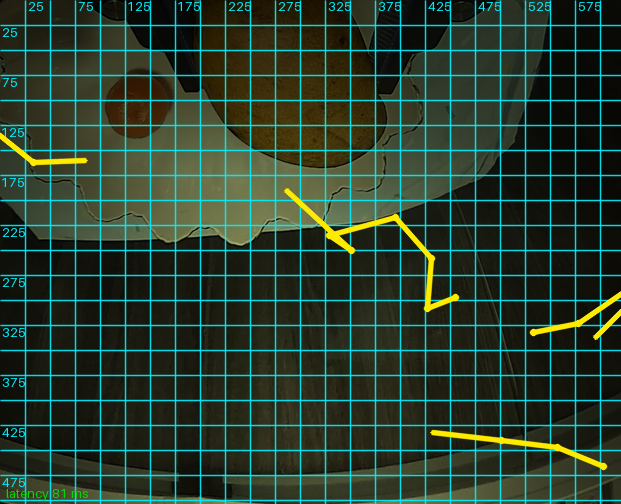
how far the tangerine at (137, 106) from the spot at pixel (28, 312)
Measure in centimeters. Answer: 32.9 cm
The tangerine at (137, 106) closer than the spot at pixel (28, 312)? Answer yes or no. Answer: yes
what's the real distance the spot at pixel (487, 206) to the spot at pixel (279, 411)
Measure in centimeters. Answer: 35.6 cm
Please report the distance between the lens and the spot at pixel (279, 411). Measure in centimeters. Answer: 47.6 cm
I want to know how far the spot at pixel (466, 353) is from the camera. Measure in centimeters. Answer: 36.6 cm
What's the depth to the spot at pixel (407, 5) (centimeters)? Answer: 6.8 cm
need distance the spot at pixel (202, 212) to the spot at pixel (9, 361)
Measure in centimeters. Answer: 30.9 cm
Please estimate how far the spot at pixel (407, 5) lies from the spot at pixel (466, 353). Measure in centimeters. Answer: 36.4 cm
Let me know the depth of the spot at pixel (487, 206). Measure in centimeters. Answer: 41.1 cm
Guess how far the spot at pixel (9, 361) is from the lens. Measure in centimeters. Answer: 34.1 cm
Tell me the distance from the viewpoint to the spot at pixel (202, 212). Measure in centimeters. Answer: 31.4 cm
